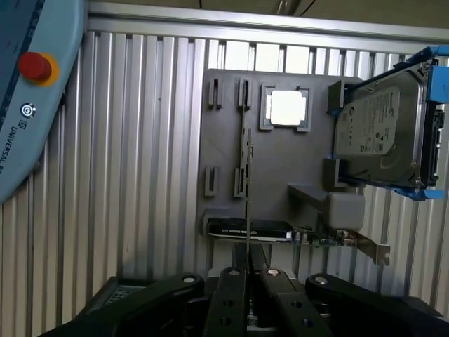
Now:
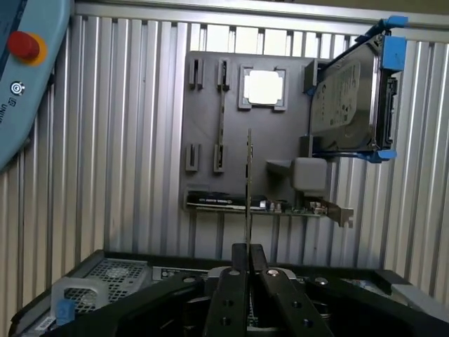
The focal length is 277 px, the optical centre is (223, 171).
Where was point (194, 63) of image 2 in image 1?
[214, 82]
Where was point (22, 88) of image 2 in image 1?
[33, 110]
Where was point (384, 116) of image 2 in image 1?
[429, 151]
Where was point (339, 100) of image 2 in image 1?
[372, 126]
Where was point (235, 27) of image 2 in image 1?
[255, 43]
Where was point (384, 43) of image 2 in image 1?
[432, 74]
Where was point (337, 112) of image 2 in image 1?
[369, 139]
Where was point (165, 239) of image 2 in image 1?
[181, 265]
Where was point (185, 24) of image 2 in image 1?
[203, 41]
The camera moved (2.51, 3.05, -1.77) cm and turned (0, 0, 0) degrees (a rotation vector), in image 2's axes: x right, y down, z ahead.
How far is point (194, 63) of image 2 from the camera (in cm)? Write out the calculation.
In image 1: (214, 82)
Lens distortion: small
Without the rotation = (214, 82) rotated by (0, 0, 0) degrees = (214, 82)
Shift in x = 214 - 194 = 20 px
Pixels from centre = 214 - 223 = -9 px
Depth = (focal length * move right - pixels from centre * move ahead) / shift = (277 * 2.51 - (-9) * (-1.77)) / 20 = (695.27 - 15.93) / 20 = 679.34 / 20 = 34.0 cm
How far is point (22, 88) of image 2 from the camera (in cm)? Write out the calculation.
In image 1: (33, 110)
Lens distortion: small
Without the rotation = (33, 110) rotated by (0, 0, 0) degrees = (33, 110)
Shift in y = 110 - 88 = 22 px
Pixels from centre = 110 - 171 = -61 px
Depth = (focal length * move down - pixels from centre * move ahead) / shift = (277 * 3.05 - (-61) * (-1.77)) / 22 = (844.85 - 107.97) / 22 = 736.88 / 22 = 33.5 cm
